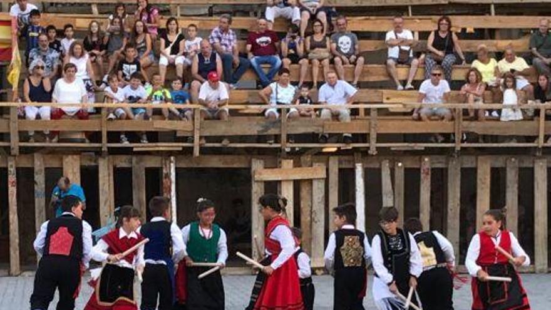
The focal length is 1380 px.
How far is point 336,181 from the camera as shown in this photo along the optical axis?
76.2 feet

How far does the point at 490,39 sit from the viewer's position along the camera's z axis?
26312 mm

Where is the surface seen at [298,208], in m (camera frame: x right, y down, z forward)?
(0.42, 0.98, 25.53)

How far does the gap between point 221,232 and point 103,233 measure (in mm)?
3745

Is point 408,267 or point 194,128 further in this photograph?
point 194,128

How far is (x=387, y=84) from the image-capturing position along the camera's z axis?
25.5 metres

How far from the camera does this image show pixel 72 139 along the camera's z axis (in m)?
22.5

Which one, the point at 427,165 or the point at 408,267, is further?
the point at 427,165

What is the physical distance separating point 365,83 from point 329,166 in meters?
3.07

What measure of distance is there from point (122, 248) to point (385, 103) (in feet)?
31.3

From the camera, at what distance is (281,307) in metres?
15.7

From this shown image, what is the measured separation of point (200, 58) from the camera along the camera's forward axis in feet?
77.1

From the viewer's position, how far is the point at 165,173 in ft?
75.6

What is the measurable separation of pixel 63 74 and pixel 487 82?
23.9 ft

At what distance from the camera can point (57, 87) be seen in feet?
73.5

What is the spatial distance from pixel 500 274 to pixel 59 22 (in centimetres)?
1172

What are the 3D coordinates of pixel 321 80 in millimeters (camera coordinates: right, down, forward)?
(800, -1295, 24047)

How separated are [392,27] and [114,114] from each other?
5771 millimetres

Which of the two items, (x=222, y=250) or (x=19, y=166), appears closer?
(x=222, y=250)

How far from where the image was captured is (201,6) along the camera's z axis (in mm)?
26516

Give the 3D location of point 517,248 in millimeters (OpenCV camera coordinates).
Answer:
(2708, 1044, 15484)
